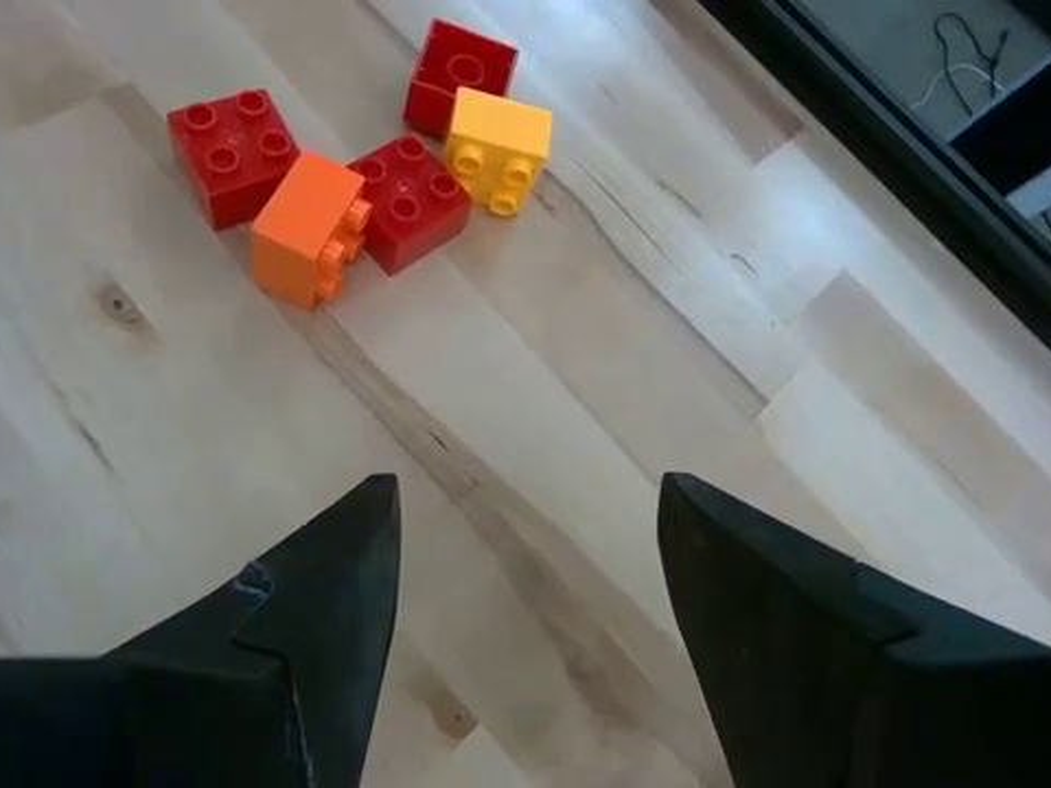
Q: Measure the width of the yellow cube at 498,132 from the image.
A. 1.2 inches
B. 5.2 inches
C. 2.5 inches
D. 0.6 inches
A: A
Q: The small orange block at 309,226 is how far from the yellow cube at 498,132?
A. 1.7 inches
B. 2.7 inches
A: B
